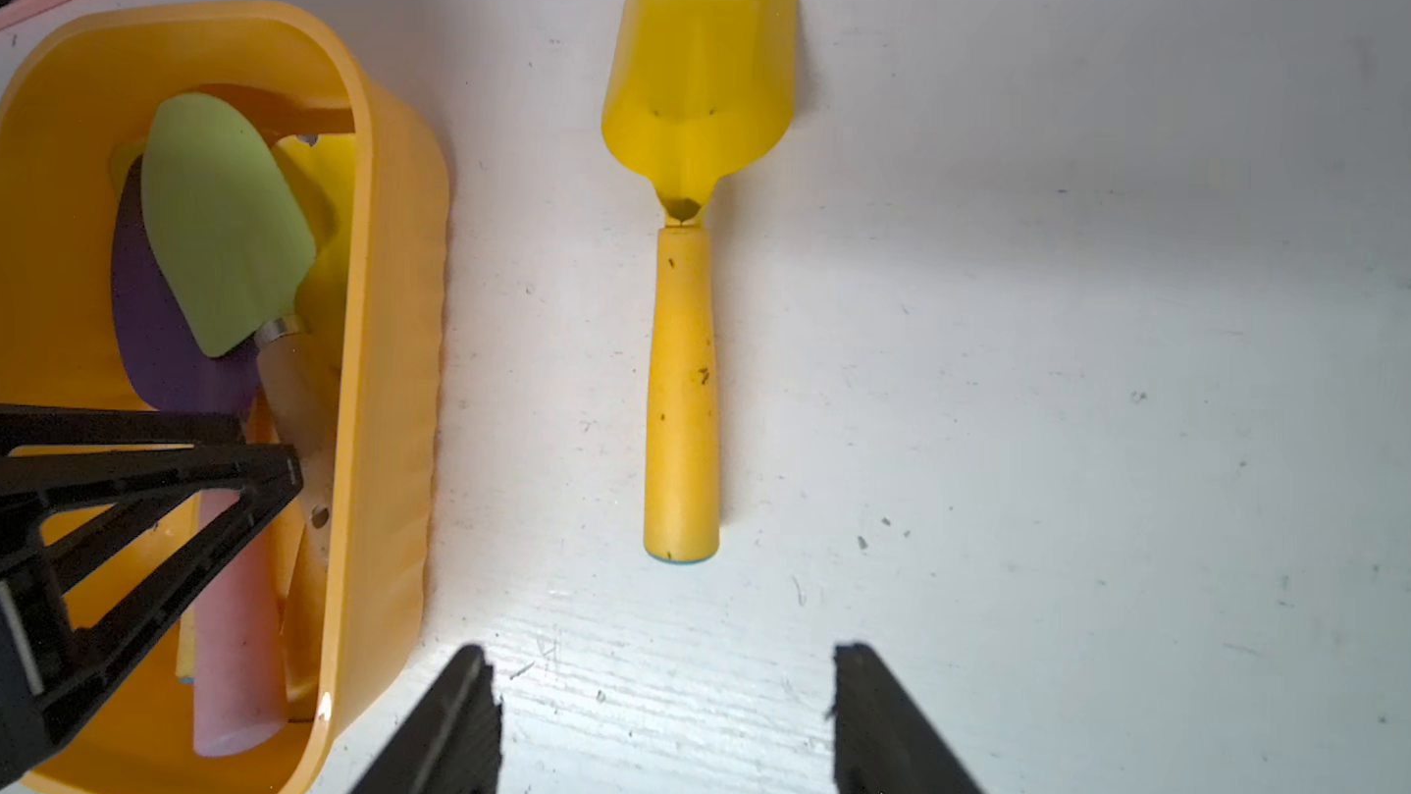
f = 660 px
(1) For someone standing behind the camera and facing the same way, is the yellow blade @ x=697, y=113 to their right or left of the green blade @ x=233, y=239?
Solution: right
(2) If a scanner moves across this frame left to right, which of the yellow blade @ x=697, y=113 or the green blade @ x=233, y=239 gets scanned earlier?
Solution: the green blade
